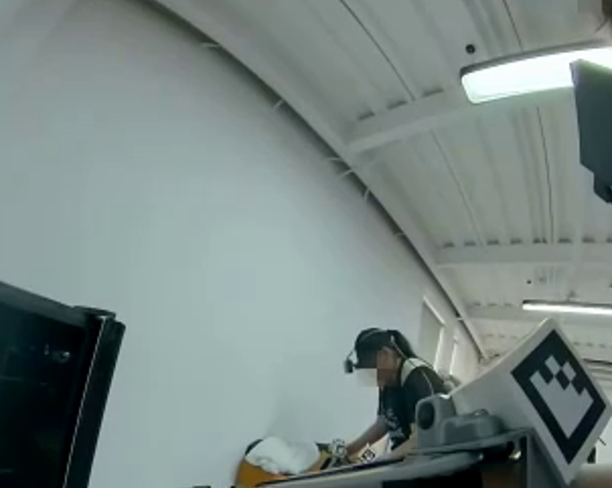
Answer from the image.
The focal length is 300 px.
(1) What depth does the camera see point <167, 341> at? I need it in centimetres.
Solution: 123.7
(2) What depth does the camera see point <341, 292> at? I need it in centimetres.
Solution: 230.6
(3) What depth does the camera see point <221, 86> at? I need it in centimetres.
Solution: 178.0
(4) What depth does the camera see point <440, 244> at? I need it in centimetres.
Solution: 337.4
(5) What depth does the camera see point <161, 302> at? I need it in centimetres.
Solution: 125.5
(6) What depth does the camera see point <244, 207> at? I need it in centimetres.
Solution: 172.7
